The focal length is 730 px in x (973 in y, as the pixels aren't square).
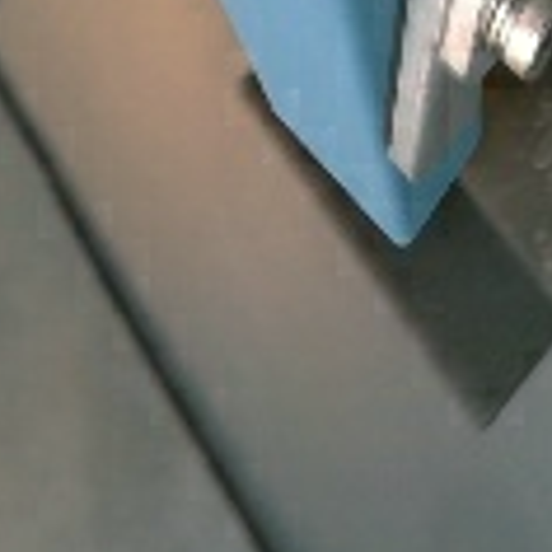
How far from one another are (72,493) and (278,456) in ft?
0.30

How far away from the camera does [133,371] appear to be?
1.114 feet

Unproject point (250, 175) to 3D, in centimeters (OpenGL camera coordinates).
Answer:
(-1.1, 3.2, -30.5)

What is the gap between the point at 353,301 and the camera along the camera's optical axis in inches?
11.30

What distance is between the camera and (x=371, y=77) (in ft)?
0.42

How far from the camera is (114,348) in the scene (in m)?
0.34

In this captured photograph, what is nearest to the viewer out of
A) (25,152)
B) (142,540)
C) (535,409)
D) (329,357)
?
(535,409)

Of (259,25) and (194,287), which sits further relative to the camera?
(194,287)

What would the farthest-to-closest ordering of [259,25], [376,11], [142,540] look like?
[142,540], [259,25], [376,11]

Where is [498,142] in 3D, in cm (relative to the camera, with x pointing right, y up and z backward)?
(7.4, 3.3, -23.9)

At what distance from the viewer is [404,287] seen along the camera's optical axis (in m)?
0.23

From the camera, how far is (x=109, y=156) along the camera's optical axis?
34.9cm

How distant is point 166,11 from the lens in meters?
0.32

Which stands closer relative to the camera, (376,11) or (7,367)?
(376,11)

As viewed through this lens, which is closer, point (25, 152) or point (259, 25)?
point (259, 25)

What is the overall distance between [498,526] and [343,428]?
0.06 meters

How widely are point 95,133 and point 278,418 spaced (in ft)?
0.45

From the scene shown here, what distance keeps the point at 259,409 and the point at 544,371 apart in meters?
0.12

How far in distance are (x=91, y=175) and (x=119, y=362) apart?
0.234 feet

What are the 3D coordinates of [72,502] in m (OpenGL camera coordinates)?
(-0.087, -0.072, -0.325)

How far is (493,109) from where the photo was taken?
238mm

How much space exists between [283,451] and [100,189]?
0.13 meters

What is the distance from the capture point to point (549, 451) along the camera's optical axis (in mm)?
253
